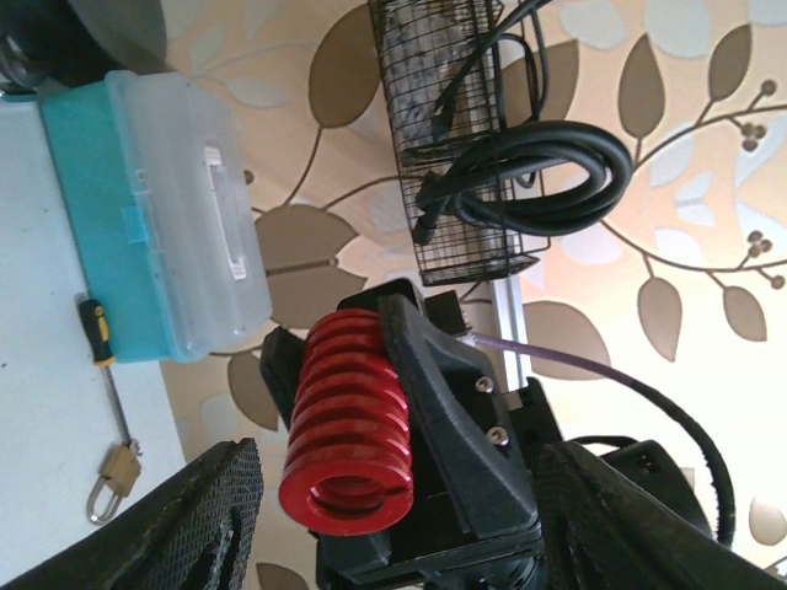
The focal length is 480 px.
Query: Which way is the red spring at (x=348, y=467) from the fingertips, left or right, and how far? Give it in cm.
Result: 1 to the left
